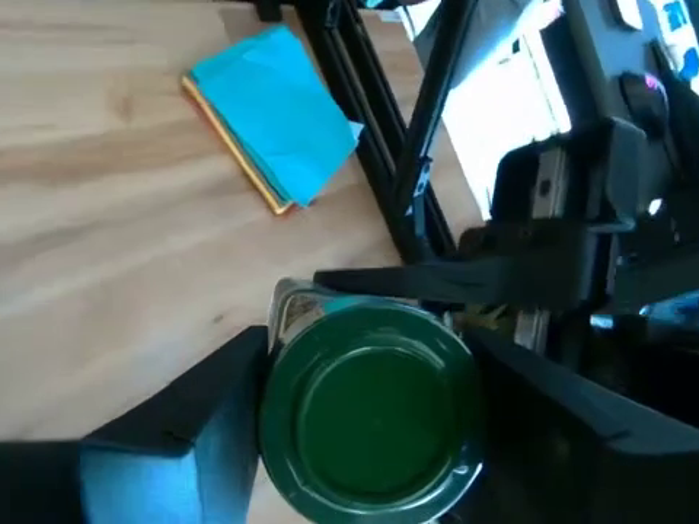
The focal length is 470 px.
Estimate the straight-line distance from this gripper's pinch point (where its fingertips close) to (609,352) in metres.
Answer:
0.102

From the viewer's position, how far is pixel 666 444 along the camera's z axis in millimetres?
59

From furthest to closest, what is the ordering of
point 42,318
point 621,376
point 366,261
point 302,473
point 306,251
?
point 366,261 > point 306,251 > point 42,318 > point 621,376 > point 302,473

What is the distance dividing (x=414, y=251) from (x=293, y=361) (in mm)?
401

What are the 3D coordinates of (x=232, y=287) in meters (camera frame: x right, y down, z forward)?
(-0.087, 0.019, 0.341)

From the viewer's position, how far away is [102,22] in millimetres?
314

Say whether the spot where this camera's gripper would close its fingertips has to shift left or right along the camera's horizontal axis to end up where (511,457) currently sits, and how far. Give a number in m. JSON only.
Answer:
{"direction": "right", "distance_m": 0.024}

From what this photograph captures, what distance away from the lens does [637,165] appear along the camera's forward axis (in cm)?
15.9

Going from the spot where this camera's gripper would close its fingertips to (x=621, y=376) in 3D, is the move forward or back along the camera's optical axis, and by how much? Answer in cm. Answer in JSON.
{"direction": "forward", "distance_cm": 5.5}

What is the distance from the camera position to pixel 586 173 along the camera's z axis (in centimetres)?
17.5

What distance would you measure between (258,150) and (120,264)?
0.138 metres

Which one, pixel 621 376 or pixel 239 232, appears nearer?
pixel 621 376

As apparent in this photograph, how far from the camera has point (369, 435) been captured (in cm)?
8.7

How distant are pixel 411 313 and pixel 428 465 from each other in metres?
0.028

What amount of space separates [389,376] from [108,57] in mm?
326

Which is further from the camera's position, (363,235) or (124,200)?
(363,235)

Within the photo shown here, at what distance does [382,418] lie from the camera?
8.7cm

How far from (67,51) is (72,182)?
90 mm

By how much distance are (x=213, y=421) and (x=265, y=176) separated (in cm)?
32.4

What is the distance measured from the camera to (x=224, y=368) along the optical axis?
7.9 centimetres

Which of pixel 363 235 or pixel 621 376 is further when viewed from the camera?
pixel 363 235

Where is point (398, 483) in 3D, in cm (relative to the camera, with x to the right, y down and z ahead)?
(0.9, 4.1, 8.8)

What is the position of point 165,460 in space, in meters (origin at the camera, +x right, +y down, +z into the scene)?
(-0.020, 0.022, 0.050)

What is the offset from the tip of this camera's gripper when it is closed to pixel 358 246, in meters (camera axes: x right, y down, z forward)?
(0.004, -0.033, 0.337)

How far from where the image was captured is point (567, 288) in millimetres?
146

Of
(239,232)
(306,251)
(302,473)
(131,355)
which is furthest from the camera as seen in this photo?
(306,251)

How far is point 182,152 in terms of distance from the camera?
0.336 metres
